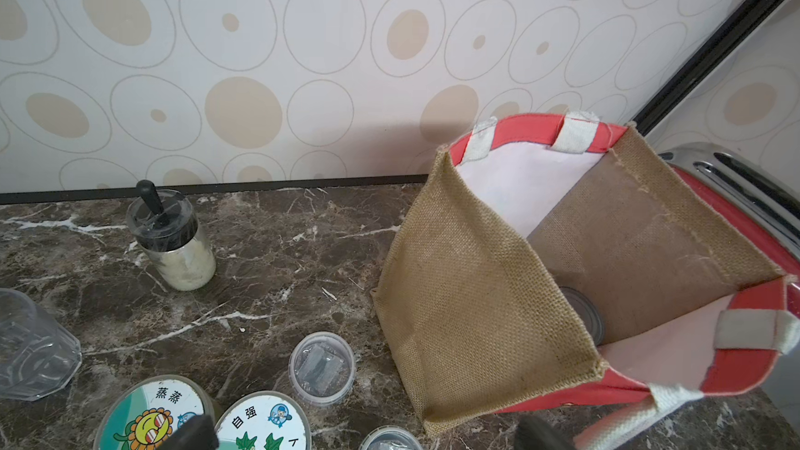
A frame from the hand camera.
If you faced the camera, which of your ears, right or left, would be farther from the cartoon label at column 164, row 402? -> left
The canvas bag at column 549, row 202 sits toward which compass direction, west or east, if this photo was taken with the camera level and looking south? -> west
